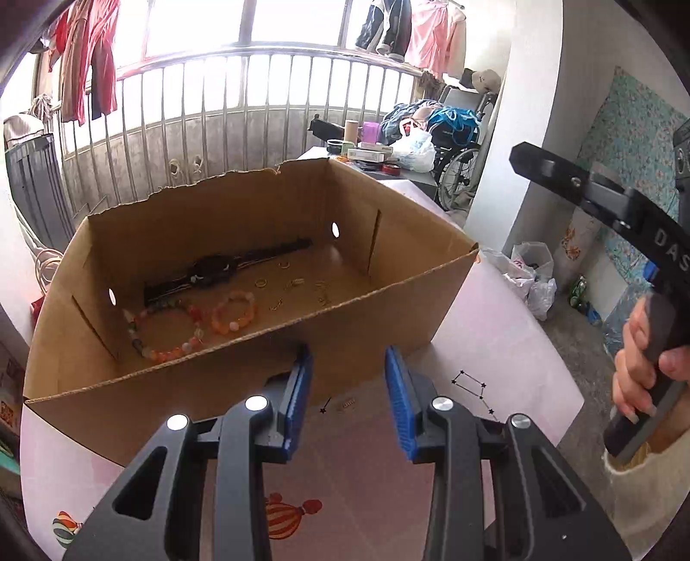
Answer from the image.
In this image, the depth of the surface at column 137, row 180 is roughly 138.6 centimeters.
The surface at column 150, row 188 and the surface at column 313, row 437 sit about 213.1 centimeters from each other.
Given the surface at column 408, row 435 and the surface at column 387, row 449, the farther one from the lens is the surface at column 387, row 449.
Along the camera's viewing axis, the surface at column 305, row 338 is 12.2 centimeters out.
